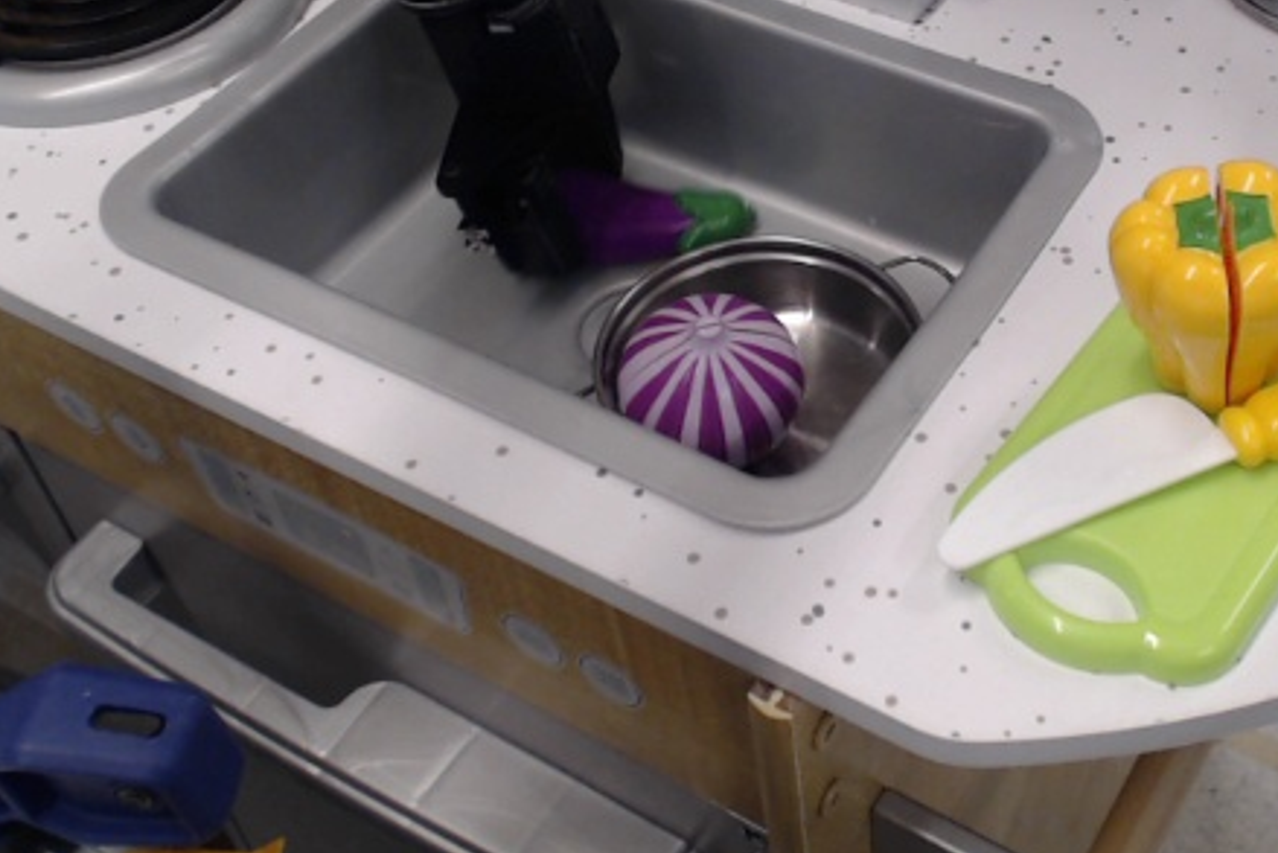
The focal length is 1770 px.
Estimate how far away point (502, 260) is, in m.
0.571
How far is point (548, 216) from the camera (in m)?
0.551
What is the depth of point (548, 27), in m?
0.520
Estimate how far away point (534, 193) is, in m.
0.543
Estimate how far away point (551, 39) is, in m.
0.523
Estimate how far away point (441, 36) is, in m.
0.530
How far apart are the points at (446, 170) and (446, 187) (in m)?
0.007
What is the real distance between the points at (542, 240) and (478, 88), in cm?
5.5
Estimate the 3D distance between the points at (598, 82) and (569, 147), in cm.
7.0
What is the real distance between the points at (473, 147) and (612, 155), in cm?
7.9
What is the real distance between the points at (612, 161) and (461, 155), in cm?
8.3
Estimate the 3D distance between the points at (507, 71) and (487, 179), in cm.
3.3
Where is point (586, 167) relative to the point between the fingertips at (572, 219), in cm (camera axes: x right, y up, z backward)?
0.3, 1.8, -1.1
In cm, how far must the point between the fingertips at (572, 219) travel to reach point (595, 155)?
2.4
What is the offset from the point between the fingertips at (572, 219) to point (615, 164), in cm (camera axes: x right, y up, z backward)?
1.3, 1.9, -0.8
